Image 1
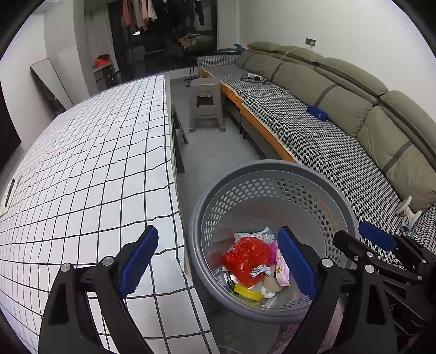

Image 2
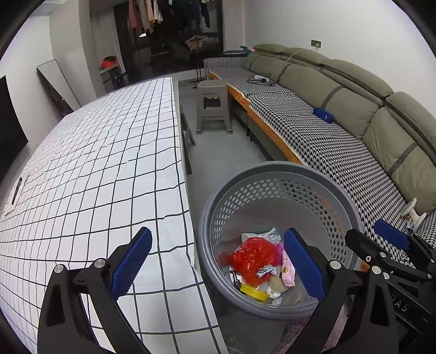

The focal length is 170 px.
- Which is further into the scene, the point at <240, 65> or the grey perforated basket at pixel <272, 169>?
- The point at <240, 65> sits farther back.
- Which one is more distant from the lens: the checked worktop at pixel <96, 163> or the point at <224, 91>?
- The point at <224, 91> is the more distant one.
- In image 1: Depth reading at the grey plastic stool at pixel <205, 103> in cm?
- 153.0 cm or so.
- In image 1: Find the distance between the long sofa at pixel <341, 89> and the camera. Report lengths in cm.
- It's roughly 89.9 cm from the lens.
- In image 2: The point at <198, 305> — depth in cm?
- It's about 12.7 cm away.
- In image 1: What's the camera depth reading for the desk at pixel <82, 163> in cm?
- That's 28.0 cm.
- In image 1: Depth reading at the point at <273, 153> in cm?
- Its depth is about 104.1 cm.
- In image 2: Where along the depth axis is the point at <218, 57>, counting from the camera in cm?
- About 217.9 cm.
